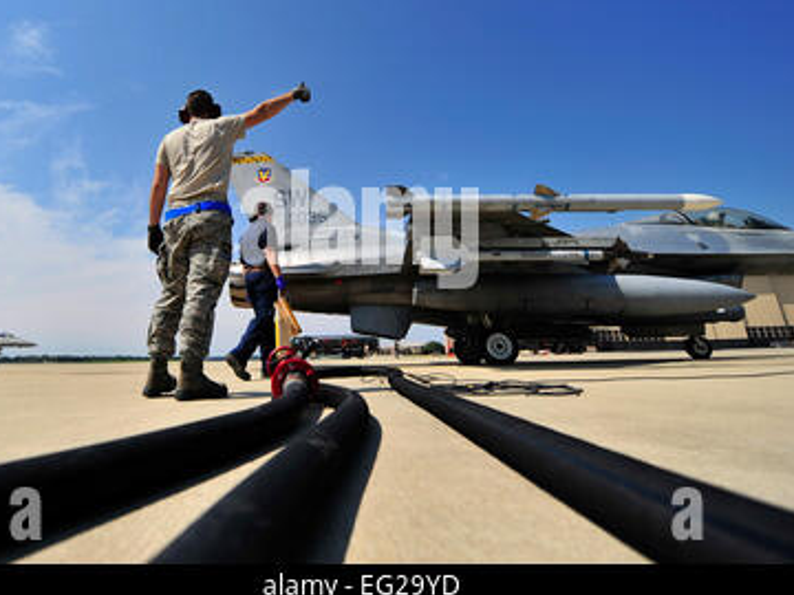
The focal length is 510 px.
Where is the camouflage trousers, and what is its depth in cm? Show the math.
Pixel: (190, 283)
Edges: (170, 355), (210, 210)
Size in pixels = √((210 − 170)² + (355 − 210)²) = 150 px
Actual size ≈ 80.0 cm
Distance from the camera = focal length × actual size / size in pixels = 510 × 80.0 / 150 = 272.0 cm
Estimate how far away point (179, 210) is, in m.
2.733
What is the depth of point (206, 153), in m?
2.738
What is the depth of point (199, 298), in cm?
259.8
